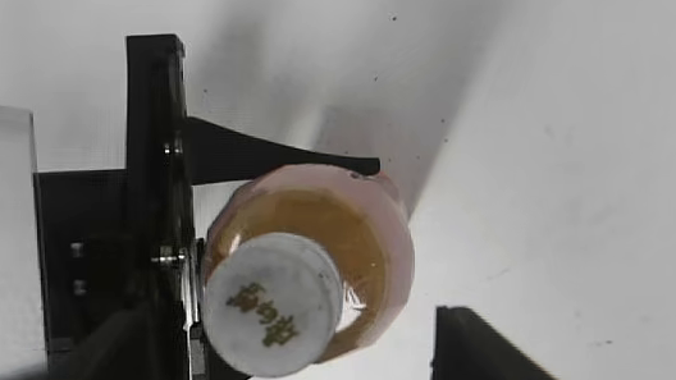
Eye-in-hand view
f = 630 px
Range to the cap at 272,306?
120mm
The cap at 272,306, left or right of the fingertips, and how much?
4mm left
